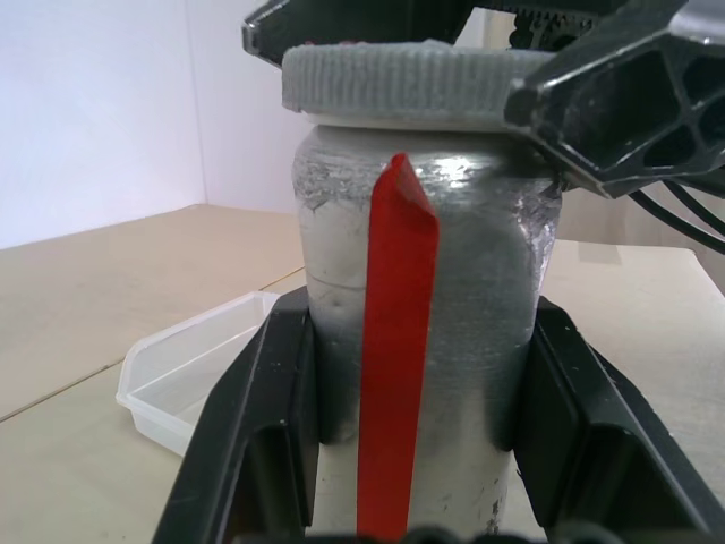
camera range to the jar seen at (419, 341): 6 cm.
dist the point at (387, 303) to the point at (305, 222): 2 cm.
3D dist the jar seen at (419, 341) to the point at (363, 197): 2 cm.
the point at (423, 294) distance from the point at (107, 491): 19 cm.
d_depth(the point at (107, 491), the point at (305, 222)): 12 cm.
